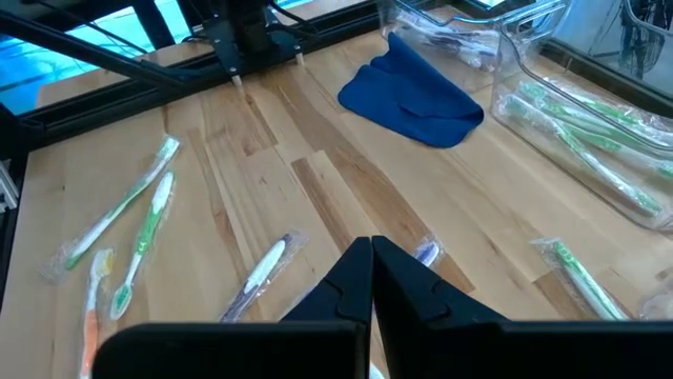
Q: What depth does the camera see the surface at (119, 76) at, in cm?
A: 55.7 centimeters from the camera.
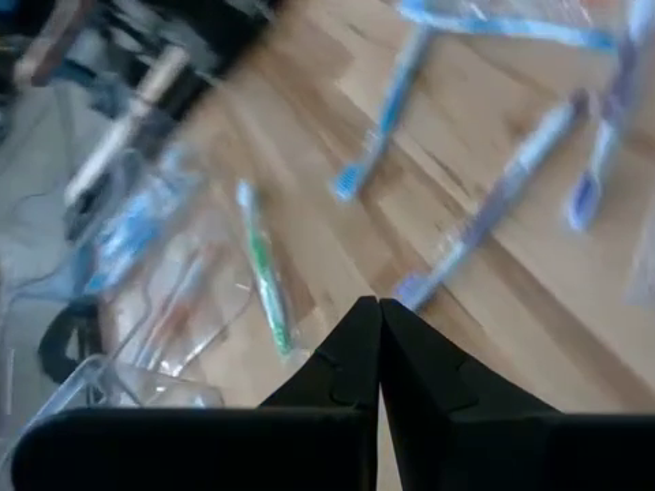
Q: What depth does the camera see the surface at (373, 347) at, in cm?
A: 7.8 centimeters from the camera.
